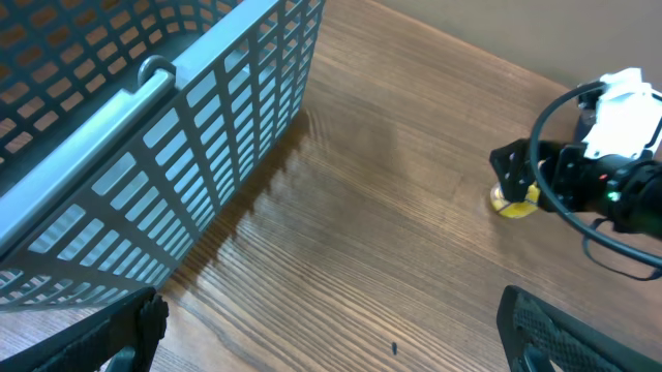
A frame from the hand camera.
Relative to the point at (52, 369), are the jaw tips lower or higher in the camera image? higher
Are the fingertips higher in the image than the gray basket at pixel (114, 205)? no
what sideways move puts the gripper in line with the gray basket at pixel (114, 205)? left: 12.8 centimetres
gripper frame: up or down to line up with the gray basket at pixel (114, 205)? down
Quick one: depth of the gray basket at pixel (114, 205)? approx. 19.8 centimetres
